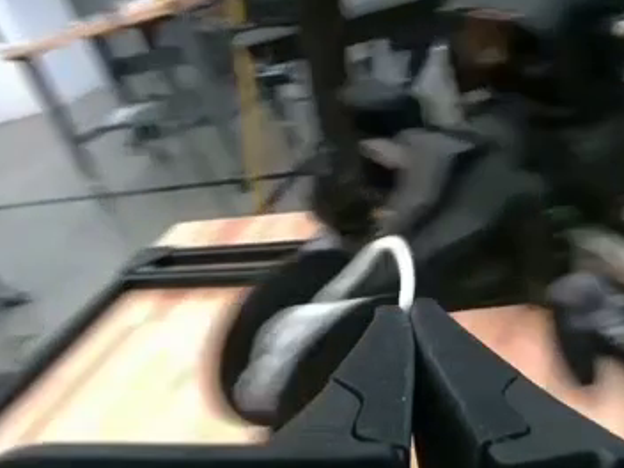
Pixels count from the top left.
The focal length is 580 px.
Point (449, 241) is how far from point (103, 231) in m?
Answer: approx 3.29 metres
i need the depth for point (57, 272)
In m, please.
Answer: Looks like 2.97 metres.
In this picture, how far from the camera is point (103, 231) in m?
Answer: 3.26 metres, roughly.
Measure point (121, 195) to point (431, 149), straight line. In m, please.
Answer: I'd say 3.68 metres.
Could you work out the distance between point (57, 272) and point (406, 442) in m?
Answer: roughly 3.18 metres
